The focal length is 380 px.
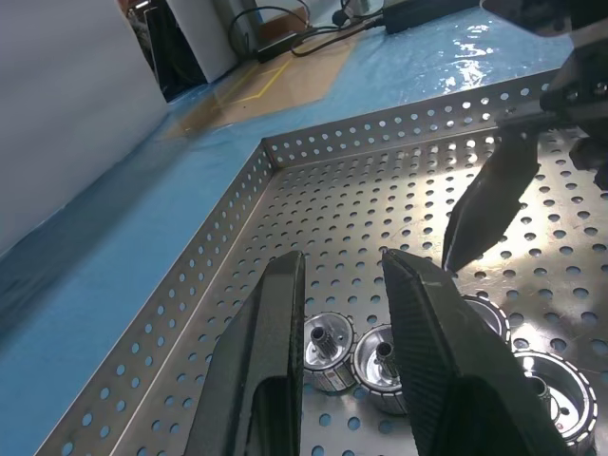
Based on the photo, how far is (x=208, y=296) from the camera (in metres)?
0.293

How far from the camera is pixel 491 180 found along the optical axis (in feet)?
0.552

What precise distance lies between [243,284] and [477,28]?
51.5 centimetres

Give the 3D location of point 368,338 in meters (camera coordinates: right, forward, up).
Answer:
(0.033, 0.190, -0.054)

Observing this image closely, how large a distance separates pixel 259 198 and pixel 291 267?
0.303 m

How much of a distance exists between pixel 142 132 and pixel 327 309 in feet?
2.176

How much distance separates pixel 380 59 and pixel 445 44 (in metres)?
0.101

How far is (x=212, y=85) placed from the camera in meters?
0.931

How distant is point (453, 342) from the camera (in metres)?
0.063

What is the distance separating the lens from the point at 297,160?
15.90 inches

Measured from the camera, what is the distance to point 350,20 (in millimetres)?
888

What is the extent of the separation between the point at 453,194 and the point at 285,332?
239 mm

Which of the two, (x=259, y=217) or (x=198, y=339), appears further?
(x=259, y=217)

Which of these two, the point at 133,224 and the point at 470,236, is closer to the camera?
the point at 470,236

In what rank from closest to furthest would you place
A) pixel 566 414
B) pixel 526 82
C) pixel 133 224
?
pixel 566 414, pixel 526 82, pixel 133 224

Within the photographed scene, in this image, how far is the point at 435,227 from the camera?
0.254 metres

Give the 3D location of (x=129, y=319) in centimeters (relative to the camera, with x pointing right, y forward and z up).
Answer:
(-14.4, 30.8, -7.3)

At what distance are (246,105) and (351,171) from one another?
1.286 feet

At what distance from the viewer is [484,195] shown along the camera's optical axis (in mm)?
169

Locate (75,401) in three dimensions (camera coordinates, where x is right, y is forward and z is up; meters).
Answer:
(-0.125, 0.203, -0.093)

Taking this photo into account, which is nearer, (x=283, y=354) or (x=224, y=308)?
(x=283, y=354)

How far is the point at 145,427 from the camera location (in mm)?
219

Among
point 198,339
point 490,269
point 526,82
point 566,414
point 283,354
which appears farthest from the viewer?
point 526,82
